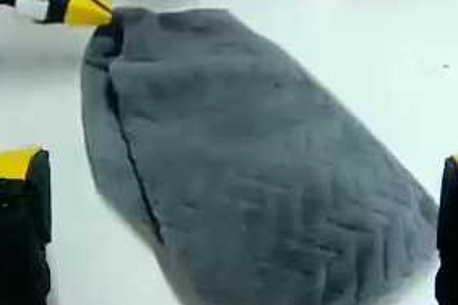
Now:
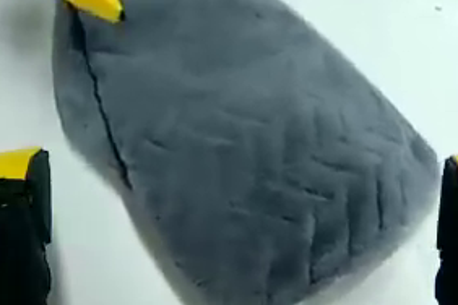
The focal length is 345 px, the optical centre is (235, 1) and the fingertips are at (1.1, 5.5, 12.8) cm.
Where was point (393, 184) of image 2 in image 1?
[400, 243]
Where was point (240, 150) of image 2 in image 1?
[265, 214]
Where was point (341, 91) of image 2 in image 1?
[357, 157]
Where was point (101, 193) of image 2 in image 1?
[135, 246]
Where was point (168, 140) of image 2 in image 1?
[199, 202]
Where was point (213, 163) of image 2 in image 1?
[240, 224]
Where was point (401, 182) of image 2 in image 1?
[408, 241]
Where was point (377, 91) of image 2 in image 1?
[390, 156]
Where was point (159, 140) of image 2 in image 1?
[191, 202]
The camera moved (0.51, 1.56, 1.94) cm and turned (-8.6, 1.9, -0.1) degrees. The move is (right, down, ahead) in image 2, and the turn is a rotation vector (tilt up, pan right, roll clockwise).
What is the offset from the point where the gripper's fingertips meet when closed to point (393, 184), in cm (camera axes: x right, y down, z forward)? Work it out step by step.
In image 1: (400, 243)
Lens distortion: too large to triangulate
Estimated depth ≈ 14.9 cm
Right of the camera ≈ 8.3 cm
Down from the camera ≈ 9.6 cm
From the fingertips = (right, down, depth) − fingertips = (8.3, 9.6, 14.9) − (1.1, 5.5, 12.8) = (7.2, 4.1, 2.1) cm
Is that point where the fingertips would close? no
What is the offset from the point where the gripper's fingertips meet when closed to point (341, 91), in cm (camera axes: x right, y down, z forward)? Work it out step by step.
In image 1: (357, 157)
Lens distortion: too large to triangulate
Estimated depth ≈ 20.8 cm
Right of the camera ≈ 6.8 cm
Down from the camera ≈ 5.7 cm
From the fingertips = (right, down, depth) − fingertips = (6.8, 5.7, 20.8) − (1.1, 5.5, 12.8) = (5.7, 0.2, 8.0) cm
Is that point where the fingertips would close? no
